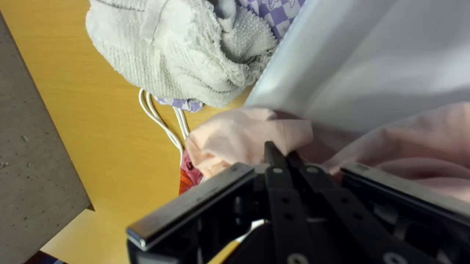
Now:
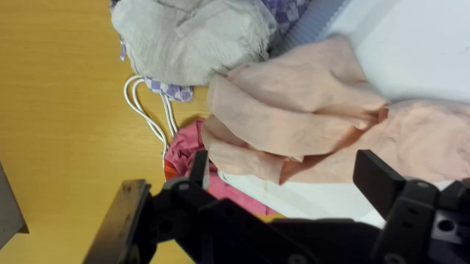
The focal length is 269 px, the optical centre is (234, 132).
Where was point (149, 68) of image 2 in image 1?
[131, 80]
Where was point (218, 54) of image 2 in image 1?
[185, 64]
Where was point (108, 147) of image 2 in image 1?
[136, 149]
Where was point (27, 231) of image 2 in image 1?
[93, 210]
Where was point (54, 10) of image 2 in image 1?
[78, 20]
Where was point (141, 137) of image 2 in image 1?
[161, 143]
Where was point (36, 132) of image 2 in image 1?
[85, 129]
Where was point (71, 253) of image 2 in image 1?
[124, 235]
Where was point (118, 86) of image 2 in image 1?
[135, 91]
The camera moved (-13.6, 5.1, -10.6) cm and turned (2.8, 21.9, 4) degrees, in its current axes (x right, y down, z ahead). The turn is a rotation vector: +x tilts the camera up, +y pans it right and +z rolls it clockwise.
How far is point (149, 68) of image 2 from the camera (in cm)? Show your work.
Match in image 1: (131, 80)
Lens distortion: small
Corrected for the turn = (131, 80) rotated by (-2.8, -21.9, -4) degrees = (-18, 95)
Shift in x = -18 - 149 = -167 px
Pixels from centre = -18 - 234 = -252 px
Depth = (focal length * move right - pixels from centre * move ahead) / shift = (269 * (-13.6) - (-252) * (-10.6)) / (-167) = (-3658.4 - 2671.2) / (-167) = -6329.6 / (-167) = 37.9 cm
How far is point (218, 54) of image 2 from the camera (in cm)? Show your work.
Match in image 1: (185, 64)
Lens distortion: small
Corrected for the turn = (185, 64) rotated by (-2.8, -21.9, -4) degrees = (61, 76)
Shift in x = 61 - 218 = -157 px
Pixels from centre = 61 - 234 = -173 px
Depth = (focal length * move right - pixels from centre * move ahead) / shift = (269 * (-13.6) - (-173) * (-10.6)) / (-157) = (-3658.4 - 1833.8) / (-157) = -5492.2 / (-157) = 35.0 cm
